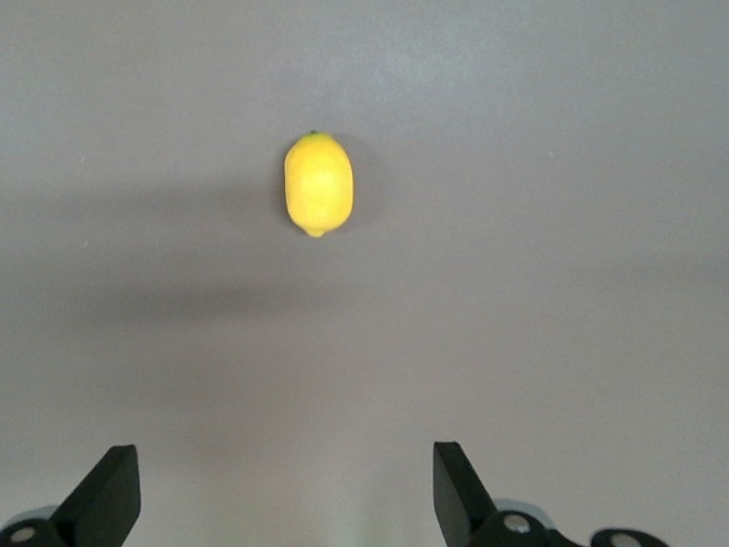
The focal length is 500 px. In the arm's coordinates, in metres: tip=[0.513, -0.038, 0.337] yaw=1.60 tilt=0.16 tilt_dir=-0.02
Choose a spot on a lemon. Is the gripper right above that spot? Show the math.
Lemon: at (318, 164)
Where the gripper would land: (307, 238)
Error right in the image ≈ 0.011 m
Error up in the image ≈ 0.075 m
Image right, in the arm's axes = (cos(yaw), sin(yaw)) = (cos(1.60), sin(1.60)) = (-0.029, 1.000)
Image up, in the arm's axes = (-sin(yaw), cos(yaw)) = (-1.000, -0.029)
Move = error right × image right + error up × image up = 0.011 × (-0.029, 1.000) + 0.075 × (-1.000, -0.029) = (-0.075, 0.009) m
Goal = tip + move = (0.513, -0.038) + (-0.075, 0.009) = (0.438, -0.029) m
Length of the move = √((-0.075)² + 0.009²) = 0.076 m
Lined up (within 0.02 m)? 0.076 ≥ 0.02, so no
